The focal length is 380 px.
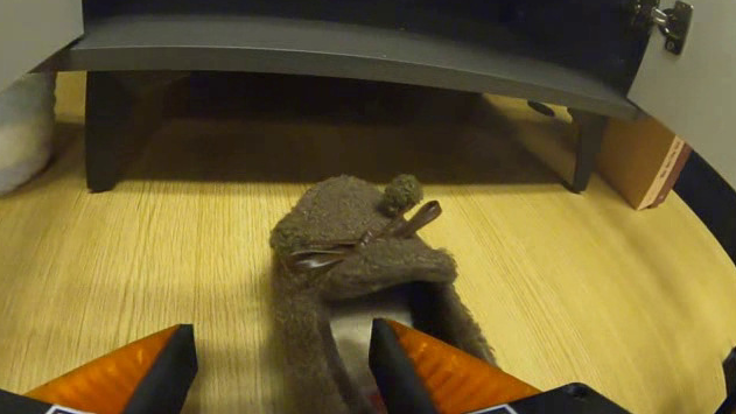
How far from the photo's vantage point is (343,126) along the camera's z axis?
1.164 feet

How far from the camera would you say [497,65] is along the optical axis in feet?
0.804

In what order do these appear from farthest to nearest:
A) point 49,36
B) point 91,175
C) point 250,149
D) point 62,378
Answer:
1. point 250,149
2. point 91,175
3. point 49,36
4. point 62,378

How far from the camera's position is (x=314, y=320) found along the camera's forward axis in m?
0.158

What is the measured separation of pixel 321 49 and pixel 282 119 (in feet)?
0.527

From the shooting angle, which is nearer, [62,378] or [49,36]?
[62,378]

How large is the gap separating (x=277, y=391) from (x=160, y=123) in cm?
27.3

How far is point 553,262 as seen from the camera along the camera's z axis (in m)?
0.280

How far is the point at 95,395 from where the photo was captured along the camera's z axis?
0.246ft

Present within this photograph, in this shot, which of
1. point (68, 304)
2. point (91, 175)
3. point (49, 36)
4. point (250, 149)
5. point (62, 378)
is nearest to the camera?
point (62, 378)

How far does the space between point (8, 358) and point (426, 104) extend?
0.482 meters

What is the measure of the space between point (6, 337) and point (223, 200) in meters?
0.181

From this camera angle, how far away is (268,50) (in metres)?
0.175

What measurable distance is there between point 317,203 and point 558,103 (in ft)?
0.656

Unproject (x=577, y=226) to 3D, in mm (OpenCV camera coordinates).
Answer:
(209, 27, 328)

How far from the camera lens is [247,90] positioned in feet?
1.204

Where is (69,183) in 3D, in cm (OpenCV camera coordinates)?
(-21.8, -1.4, 21.1)

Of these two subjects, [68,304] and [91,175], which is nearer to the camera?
[68,304]

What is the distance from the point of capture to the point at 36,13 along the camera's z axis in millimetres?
89

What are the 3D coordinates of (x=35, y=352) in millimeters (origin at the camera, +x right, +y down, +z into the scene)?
(-162, 96, 122)

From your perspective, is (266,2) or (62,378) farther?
(266,2)

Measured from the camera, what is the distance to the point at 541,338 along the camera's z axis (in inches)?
8.69

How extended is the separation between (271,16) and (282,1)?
0.253 feet
